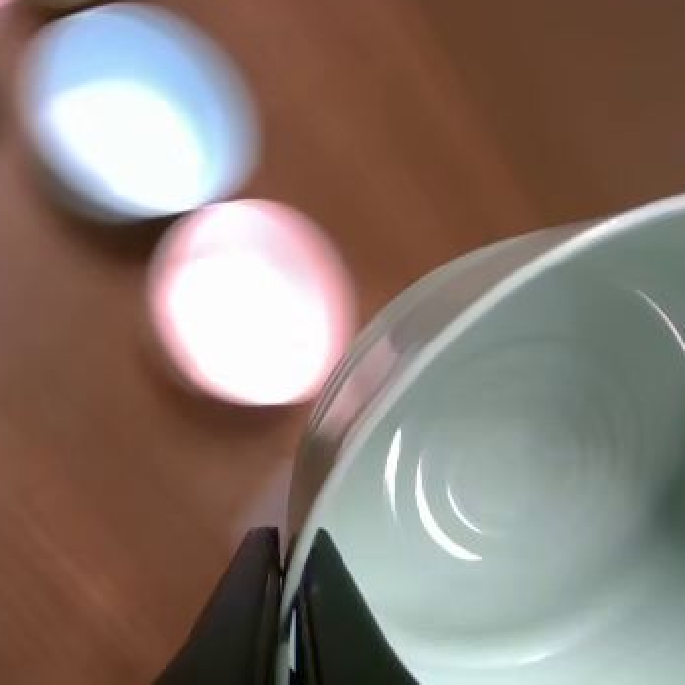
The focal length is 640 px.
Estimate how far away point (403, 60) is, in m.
0.537
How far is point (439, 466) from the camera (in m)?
0.132
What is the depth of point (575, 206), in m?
0.615
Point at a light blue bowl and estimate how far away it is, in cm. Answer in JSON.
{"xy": [137, 103], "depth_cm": 38.1}
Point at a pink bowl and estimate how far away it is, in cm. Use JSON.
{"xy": [249, 289], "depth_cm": 40.1}
